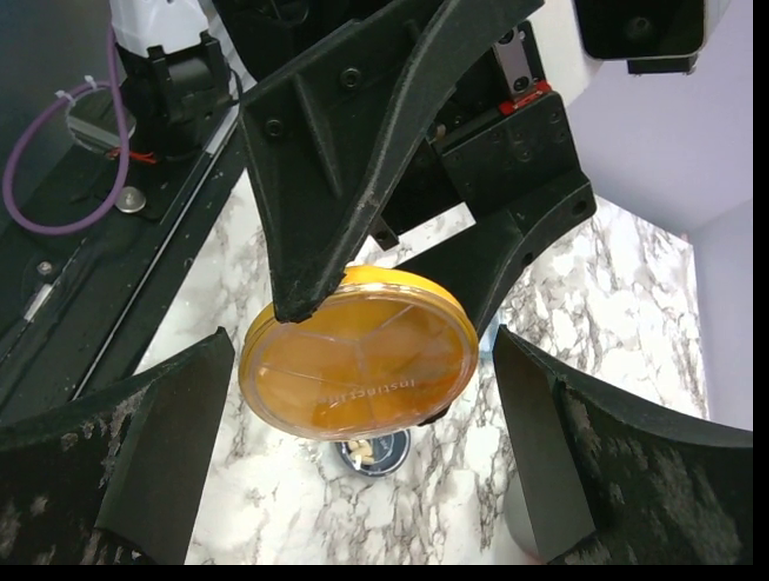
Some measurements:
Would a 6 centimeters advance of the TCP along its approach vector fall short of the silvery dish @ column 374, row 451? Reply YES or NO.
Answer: YES
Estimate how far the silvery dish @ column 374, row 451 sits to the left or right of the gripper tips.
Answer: right: 0.2 centimeters
